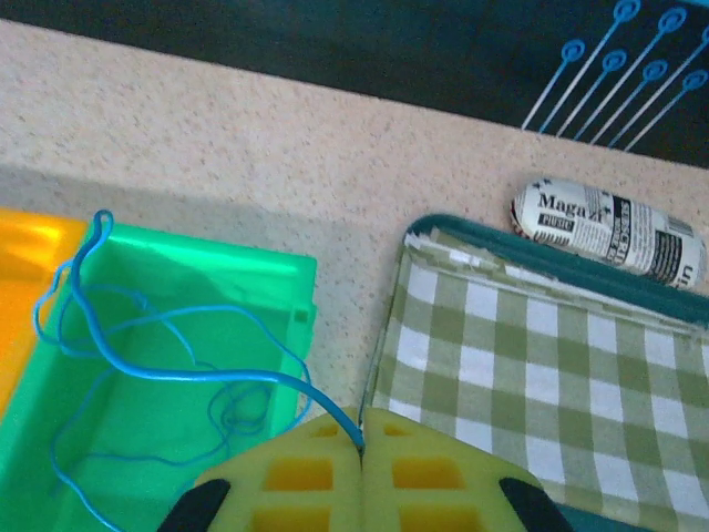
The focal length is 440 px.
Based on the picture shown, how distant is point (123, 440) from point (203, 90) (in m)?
0.291

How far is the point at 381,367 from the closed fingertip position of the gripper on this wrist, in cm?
18.3

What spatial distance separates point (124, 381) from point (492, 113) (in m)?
0.381

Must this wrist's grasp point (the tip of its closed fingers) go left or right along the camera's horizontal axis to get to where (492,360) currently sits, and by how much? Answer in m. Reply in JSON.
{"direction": "right", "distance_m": 0.094}

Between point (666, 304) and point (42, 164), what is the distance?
494 millimetres

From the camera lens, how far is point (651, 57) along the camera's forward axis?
1.148 ft

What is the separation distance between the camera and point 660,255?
335mm

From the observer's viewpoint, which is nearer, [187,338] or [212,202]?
[187,338]

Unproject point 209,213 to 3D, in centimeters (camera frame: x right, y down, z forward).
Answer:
(-11.1, -4.3, 32.8)

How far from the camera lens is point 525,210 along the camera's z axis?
1.120 feet

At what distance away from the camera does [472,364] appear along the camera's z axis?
0.978 feet

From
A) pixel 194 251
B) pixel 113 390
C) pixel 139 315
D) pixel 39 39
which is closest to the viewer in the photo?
pixel 194 251

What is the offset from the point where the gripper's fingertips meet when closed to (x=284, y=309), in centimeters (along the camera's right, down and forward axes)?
(-4.8, -0.9, 19.1)

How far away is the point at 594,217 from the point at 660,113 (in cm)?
15.0

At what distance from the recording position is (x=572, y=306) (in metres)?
0.330

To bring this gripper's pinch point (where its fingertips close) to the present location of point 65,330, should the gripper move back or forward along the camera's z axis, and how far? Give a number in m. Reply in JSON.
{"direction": "forward", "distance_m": 0.107}

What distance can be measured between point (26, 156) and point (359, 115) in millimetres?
269

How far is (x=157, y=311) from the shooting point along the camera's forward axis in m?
0.282

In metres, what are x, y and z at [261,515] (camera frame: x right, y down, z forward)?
(-0.013, 0.034, 0.059)

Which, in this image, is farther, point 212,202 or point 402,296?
point 212,202

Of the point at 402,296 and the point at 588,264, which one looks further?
the point at 588,264

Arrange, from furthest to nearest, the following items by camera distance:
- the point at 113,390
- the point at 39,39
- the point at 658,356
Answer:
the point at 39,39
the point at 658,356
the point at 113,390

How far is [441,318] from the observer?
0.310 metres

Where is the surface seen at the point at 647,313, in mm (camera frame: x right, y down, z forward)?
(228, 33, 336)

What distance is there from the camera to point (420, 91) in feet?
1.320

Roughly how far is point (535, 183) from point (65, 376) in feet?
1.125

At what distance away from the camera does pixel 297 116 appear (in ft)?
1.266
